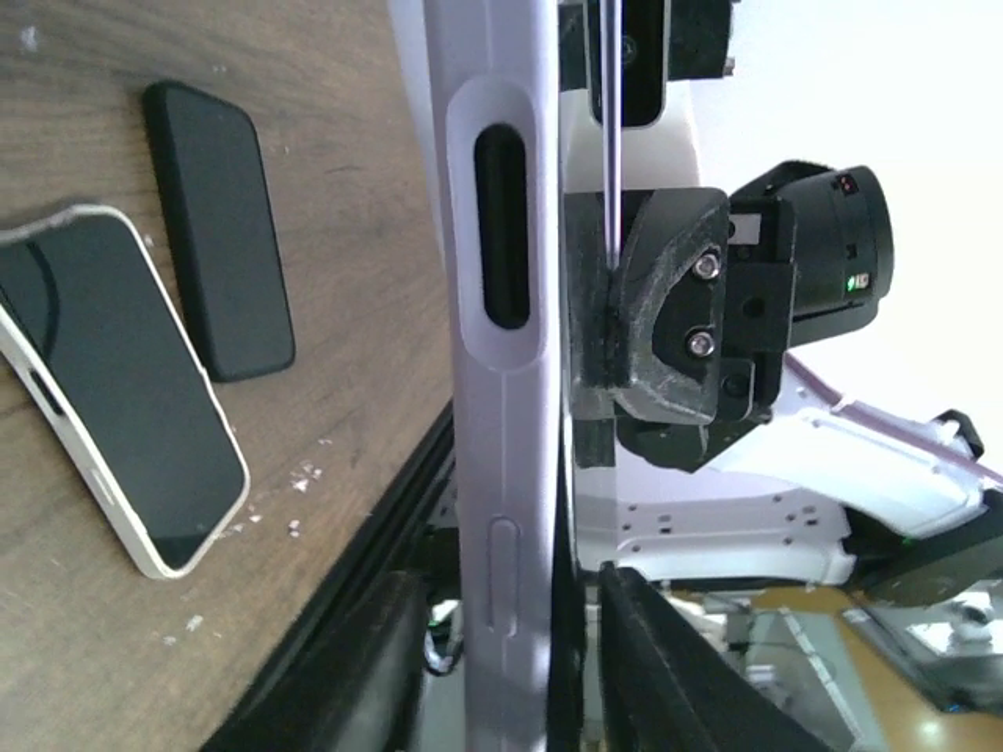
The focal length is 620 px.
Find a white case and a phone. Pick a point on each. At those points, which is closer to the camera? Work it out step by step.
White case: at (16, 345), depth ≈ 20.9 cm
Phone: at (96, 343), depth ≈ 24.0 cm
Depths: 20.9 < 24.0
Closer: white case
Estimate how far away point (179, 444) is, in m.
0.277
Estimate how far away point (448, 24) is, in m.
0.067
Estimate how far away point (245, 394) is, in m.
0.343
